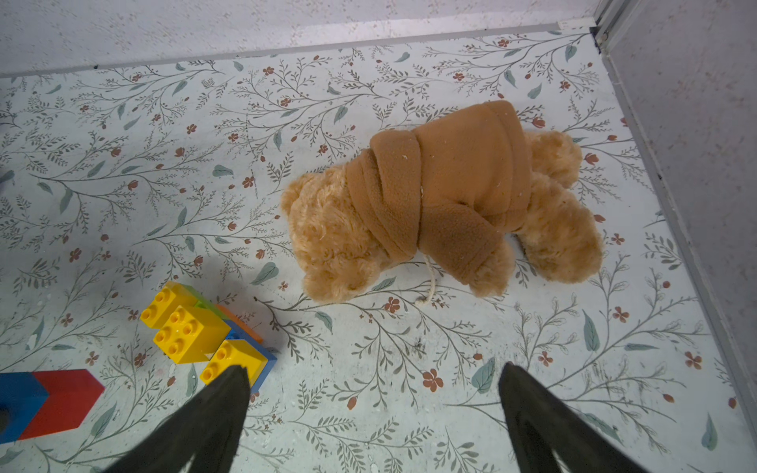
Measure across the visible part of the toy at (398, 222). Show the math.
Real size ≈ 29.2 cm
Edges: (293, 247), (575, 182)
Apparent size = √((575 - 293)² + (247 - 182)²) = 289 px
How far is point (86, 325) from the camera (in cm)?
30.9
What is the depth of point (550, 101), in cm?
35.8
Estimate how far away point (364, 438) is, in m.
0.246
